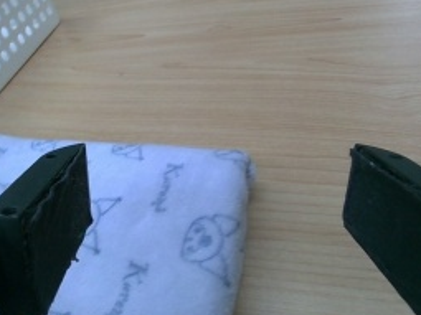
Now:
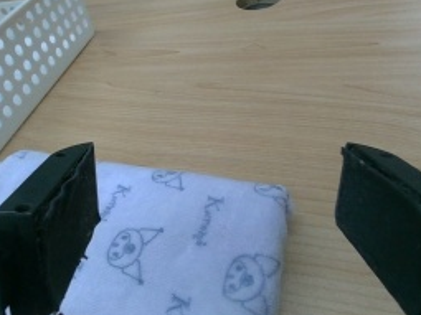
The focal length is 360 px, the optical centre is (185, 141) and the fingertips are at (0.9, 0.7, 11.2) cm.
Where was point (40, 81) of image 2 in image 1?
[1, 68]
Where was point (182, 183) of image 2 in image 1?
[142, 154]
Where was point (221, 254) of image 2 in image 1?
[179, 218]
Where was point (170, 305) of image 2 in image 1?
[127, 273]
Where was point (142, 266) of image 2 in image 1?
[99, 236]
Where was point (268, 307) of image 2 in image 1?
[227, 266]
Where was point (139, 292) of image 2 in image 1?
[96, 262]
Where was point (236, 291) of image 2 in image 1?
[194, 252]
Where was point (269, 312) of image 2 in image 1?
[228, 271]
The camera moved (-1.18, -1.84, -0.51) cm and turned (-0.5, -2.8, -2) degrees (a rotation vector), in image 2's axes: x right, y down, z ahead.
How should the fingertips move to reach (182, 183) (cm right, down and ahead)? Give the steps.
Match in image 1: (142, 154)
Lens distortion: small
Without the rotation = (142, 154) rotated by (0.5, 2.8, 2) degrees = (159, 150)
Shift in y = 150 - 183 = -33 px
Pixels from centre = 150 - 141 = 9 px
Depth = (focal length · move down - pixels from centre · move ahead) / shift = (360 · (-1.84) - 9 · (-0.51)) / (-33) = (-662.4 - (-4.59)) / (-33) = -657.81 / (-33) = 19.9 cm
Right of the camera = (x - centre x) · depth / focal length = (182 - 185) · 19.9 / 360 = -0.2 cm
Down from the camera = (y - centre y) · depth / focal length = (183 - 141) · 19.9 / 360 = 2.3 cm
From the fingertips = (right, down, depth) - fingertips = (-0.2, 2.3, 19.9) - (0.9, 0.7, 11.2) = (-1.1, 1.6, 8.7) cm
Is that point where the fingertips would close? no
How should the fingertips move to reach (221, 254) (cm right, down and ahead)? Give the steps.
Match in image 1: (179, 218)
Lens distortion: small
Without the rotation = (179, 218) rotated by (0.5, 2.8, 2) degrees = (194, 215)
Shift in y = 215 - 254 = -39 px
Pixels from centre = 215 - 141 = 74 px
Depth = (focal length · move down - pixels from centre · move ahead) / shift = (360 · (-1.84) - 74 · (-0.51)) / (-39) = (-662.4 - (-37.74)) / (-39) = -624.66 / (-39) = 16.0 cm
Right of the camera = (x - centre x) · depth / focal length = (221 - 185) · 16.0 / 360 = 1.6 cm
Down from the camera = (y - centre y) · depth / focal length = (254 - 141) · 16.0 / 360 = 5.0 cm
From the fingertips = (right, down, depth) - fingertips = (1.6, 5.0, 16.0) - (0.9, 0.7, 11.2) = (0.7, 4.3, 4.8) cm
Is that point where the fingertips would close? no
